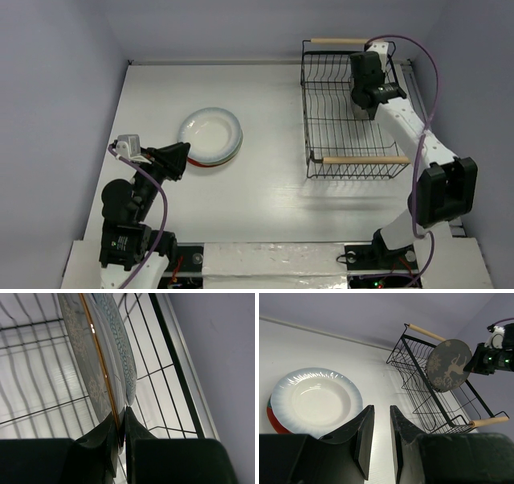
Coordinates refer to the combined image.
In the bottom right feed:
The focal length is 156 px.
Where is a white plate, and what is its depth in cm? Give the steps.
Position in the image: (314, 402)
Edges: (279, 421), (348, 379)
Span in pixels = sqrt((348 - 279)**2 + (421 - 379)**2) = 81 px
True span ~ 20.3 cm
Distance from the camera = focal length * true span / span in pixels = 156 * 20.3 / 81 = 39.1 cm
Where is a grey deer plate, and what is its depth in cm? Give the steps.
Position in the image: (448, 364)
Edges: (445, 391), (452, 339)
Span in pixels = sqrt((452 - 445)**2 + (391 - 339)**2) = 52 px
True span ~ 19.4 cm
Distance from the camera = focal length * true span / span in pixels = 156 * 19.4 / 52 = 58.2 cm
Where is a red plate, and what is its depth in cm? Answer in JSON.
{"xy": [273, 416], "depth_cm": 33.8}
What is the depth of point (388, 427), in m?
0.50
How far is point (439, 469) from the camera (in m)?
0.03
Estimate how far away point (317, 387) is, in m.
0.45
